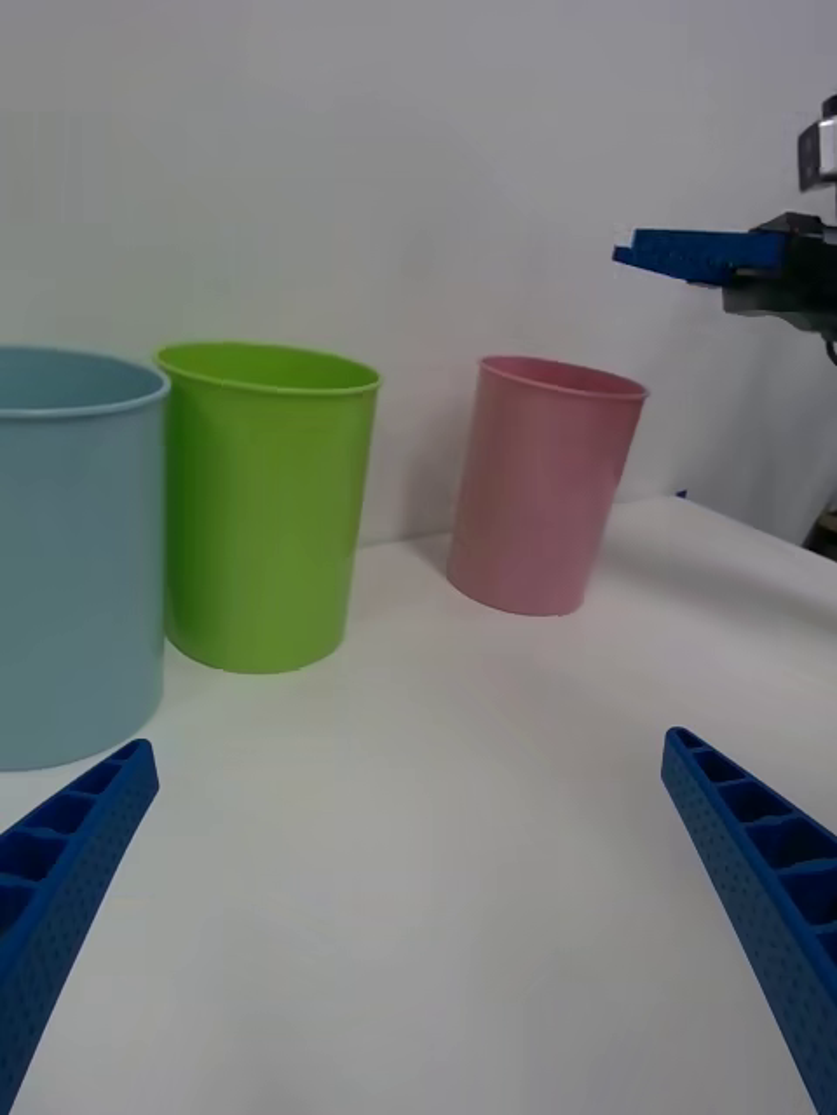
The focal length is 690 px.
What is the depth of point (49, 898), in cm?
10.4
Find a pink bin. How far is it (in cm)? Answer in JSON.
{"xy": [541, 490], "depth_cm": 58.6}
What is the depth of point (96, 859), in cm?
12.2
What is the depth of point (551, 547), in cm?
61.0
